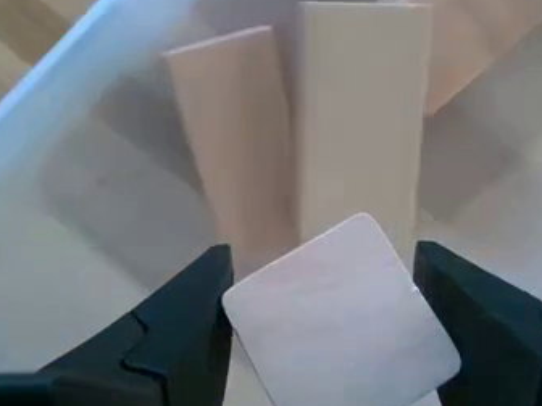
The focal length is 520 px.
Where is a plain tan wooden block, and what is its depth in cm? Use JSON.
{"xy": [360, 86], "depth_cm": 12.5}
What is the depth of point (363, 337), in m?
0.081
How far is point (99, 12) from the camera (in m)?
0.158
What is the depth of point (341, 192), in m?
0.129
